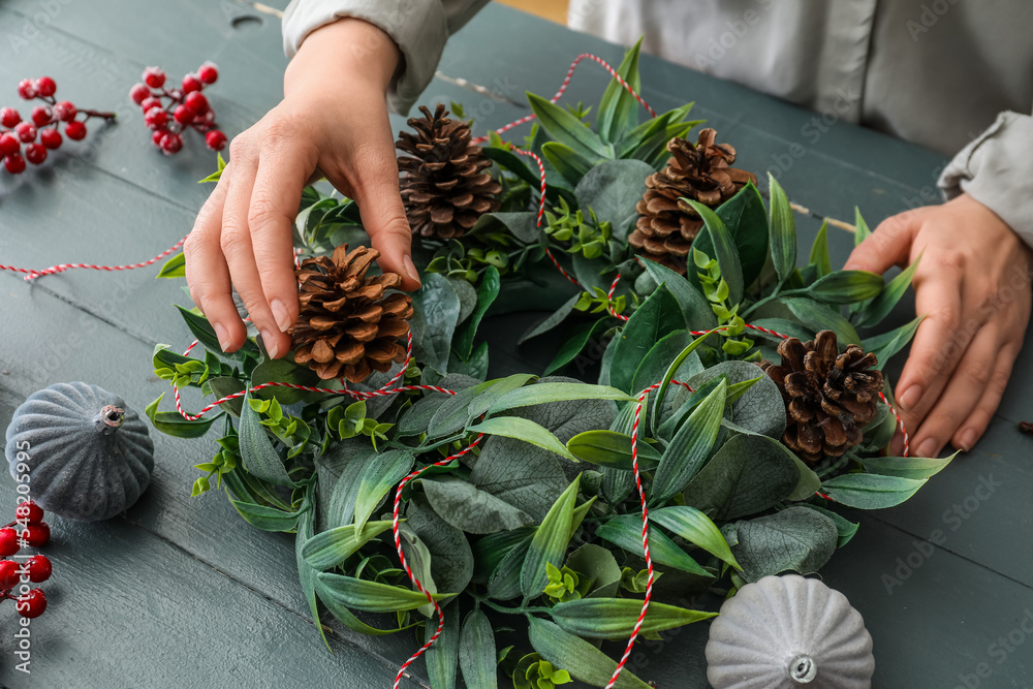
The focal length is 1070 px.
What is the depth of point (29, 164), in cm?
63.1
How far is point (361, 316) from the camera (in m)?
0.446
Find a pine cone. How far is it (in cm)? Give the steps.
Pixel: (685, 182)
Edge pixels: (646, 256), (720, 144)
Size in pixels = √((720 − 646)² + (256 − 144)²) = 134 px
Physical size ≈ 6.6 cm
Depth = focal length × physical size ÷ size in pixels = 1070 × 6.6 ÷ 134 = 52.7 cm
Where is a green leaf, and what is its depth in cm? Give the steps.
Pixel: (620, 616)
Edge pixels: (554, 618), (715, 614)
Size in pixels = √((715 − 554)² + (618 − 614)²) = 161 px
Physical size ≈ 6.4 cm
Depth = focal length × physical size ÷ size in pixels = 1070 × 6.4 ÷ 161 = 42.5 cm
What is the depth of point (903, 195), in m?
0.640
